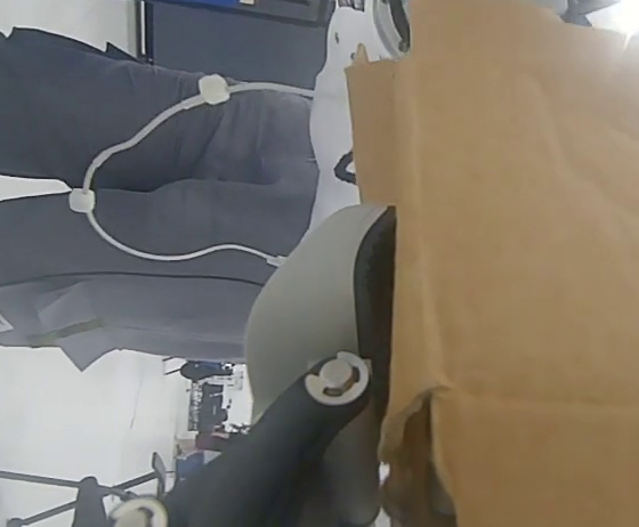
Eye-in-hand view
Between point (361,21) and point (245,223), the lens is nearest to point (361,21).
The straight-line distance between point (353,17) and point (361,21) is 12 millimetres.
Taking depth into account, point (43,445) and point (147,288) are 2289 millimetres apart.
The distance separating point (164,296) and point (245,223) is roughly 141 millimetres.
